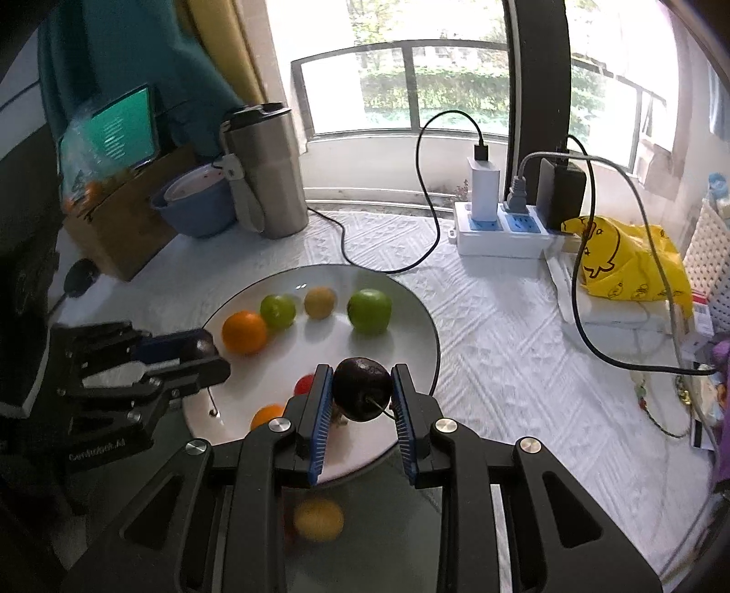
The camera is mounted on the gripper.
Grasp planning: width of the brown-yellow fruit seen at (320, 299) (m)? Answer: The width across the brown-yellow fruit seen at (320, 299) works out to 0.025 metres.
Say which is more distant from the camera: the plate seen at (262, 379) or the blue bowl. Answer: Between the plate seen at (262, 379) and the blue bowl, the greater distance from the camera belongs to the blue bowl.
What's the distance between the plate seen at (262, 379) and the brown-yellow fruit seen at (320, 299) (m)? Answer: Measured point to point, the plate seen at (262, 379) and the brown-yellow fruit seen at (320, 299) are 0.076 metres apart.
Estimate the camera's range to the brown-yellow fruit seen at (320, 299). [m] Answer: Looking through the camera, the brown-yellow fruit seen at (320, 299) is about 0.216 metres away.
